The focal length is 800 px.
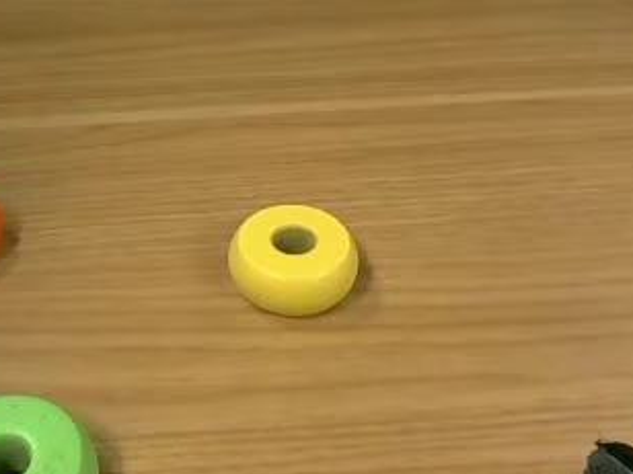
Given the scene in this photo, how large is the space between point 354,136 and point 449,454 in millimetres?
179

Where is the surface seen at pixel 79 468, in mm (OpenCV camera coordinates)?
(-69, 67, 226)

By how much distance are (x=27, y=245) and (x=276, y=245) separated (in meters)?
0.106

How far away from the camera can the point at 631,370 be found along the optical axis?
0.298 m

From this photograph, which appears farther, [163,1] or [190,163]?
[163,1]

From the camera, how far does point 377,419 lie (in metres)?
0.273

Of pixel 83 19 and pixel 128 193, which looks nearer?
pixel 128 193

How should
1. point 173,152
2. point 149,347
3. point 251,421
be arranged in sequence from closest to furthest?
point 251,421, point 149,347, point 173,152

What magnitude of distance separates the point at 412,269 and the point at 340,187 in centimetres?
5.8

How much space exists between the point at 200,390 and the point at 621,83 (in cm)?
29.8

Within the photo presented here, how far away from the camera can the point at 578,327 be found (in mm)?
312

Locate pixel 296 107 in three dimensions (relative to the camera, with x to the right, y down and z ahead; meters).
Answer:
(-0.011, -0.067, 0.415)

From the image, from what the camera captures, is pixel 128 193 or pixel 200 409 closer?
pixel 200 409

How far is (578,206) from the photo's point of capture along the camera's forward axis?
1.203 feet

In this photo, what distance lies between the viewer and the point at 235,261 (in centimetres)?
30.4

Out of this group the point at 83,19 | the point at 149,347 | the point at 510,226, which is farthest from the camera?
the point at 83,19

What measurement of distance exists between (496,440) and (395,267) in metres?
0.083

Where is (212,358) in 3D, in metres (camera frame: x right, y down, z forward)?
(-0.038, 0.043, 0.287)

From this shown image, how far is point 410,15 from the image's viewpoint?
19.75 inches

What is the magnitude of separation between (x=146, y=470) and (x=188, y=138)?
186 mm

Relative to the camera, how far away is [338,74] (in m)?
0.443

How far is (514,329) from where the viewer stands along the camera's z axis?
308 mm

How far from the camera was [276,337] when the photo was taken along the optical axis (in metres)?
0.296
